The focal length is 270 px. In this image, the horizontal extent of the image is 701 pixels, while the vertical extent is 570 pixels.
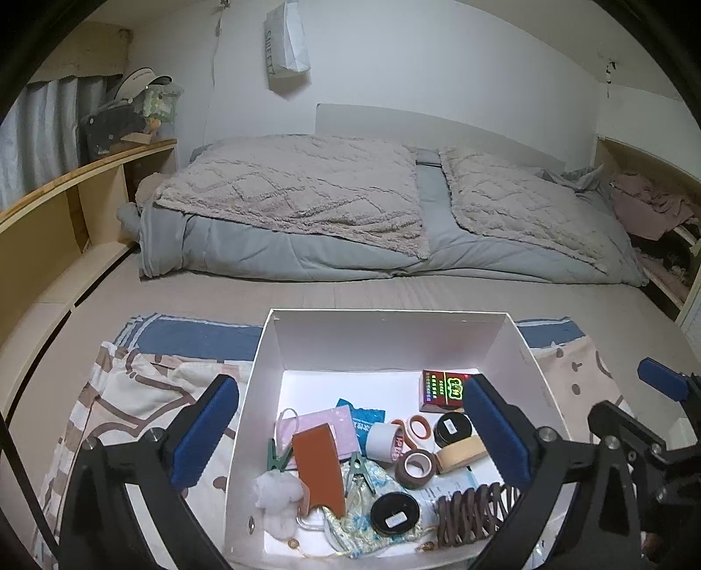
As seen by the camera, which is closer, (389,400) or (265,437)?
(265,437)

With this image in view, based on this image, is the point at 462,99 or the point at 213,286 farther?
the point at 462,99

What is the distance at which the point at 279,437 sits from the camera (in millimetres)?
279

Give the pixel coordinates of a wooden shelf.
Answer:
[66, 211]

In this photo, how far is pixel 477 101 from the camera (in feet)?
2.413

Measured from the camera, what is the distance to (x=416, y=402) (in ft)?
1.101

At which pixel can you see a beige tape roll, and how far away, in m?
(460, 454), 0.238 m

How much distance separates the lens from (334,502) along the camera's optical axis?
0.663ft

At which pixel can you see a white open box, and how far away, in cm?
(272,373), 30.2 cm

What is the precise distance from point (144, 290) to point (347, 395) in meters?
0.519

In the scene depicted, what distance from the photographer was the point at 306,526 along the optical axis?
19.8 cm

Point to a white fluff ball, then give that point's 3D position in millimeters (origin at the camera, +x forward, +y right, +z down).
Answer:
(278, 491), at (196, -63, 176)

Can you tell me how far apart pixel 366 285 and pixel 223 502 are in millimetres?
499

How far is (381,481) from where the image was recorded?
0.236 m

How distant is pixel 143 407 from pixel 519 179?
43.43 inches

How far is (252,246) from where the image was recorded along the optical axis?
1.845 ft

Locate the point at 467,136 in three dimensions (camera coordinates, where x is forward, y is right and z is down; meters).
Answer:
(0.817, 0.459, -0.627)

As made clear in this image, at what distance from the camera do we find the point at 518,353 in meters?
0.281

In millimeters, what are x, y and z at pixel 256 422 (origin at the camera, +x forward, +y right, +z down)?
(231, -88, 118)

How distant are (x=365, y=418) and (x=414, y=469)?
0.089 m

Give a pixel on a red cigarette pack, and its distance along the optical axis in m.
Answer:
(443, 390), 0.328 m

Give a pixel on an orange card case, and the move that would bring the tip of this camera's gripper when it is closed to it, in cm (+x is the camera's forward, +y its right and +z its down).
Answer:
[318,469], offset (10.2, -2.9, 13.6)

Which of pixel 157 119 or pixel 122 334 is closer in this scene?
pixel 122 334
